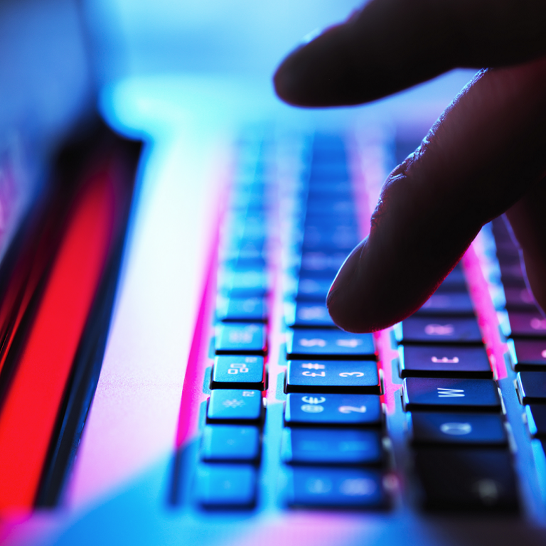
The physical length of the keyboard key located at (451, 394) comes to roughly 0.016 m.
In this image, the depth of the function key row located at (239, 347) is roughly 0.151 m.
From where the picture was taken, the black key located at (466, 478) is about 0.122 m away.
